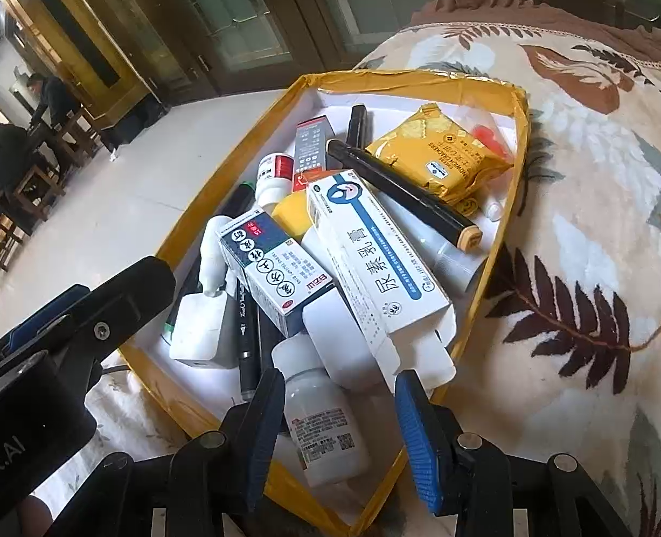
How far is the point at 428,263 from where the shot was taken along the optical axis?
17.2cm

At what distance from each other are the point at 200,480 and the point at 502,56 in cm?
44.0

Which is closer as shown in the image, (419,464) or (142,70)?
(419,464)

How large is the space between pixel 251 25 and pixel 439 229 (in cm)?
155.6

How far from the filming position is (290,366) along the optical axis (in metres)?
0.166

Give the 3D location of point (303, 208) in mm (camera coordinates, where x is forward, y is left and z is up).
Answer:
(212, 18, 39)

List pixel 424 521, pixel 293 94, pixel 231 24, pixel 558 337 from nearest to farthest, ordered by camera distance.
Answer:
pixel 424 521
pixel 558 337
pixel 293 94
pixel 231 24

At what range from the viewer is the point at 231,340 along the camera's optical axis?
0.205 m

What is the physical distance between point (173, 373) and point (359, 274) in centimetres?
17.0

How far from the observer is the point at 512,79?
0.265m

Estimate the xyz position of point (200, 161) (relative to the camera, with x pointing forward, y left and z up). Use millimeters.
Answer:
(1332, 570, 477)

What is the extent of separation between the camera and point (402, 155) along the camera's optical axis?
19.7 cm

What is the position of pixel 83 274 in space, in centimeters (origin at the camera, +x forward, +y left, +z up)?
(131.8, 122.3, 0.3)

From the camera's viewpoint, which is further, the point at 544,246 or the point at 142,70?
the point at 142,70

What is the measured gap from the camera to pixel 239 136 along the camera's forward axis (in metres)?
1.317

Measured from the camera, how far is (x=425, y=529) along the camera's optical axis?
12.7 centimetres

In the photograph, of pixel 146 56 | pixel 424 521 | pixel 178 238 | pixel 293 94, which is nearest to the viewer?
pixel 424 521

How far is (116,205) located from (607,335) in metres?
1.952

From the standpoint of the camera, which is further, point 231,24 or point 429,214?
point 231,24

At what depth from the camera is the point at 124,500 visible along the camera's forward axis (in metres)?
0.051

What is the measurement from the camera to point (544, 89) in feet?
0.779

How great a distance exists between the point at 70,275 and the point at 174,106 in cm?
140.3

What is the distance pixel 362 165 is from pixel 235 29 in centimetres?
157.4
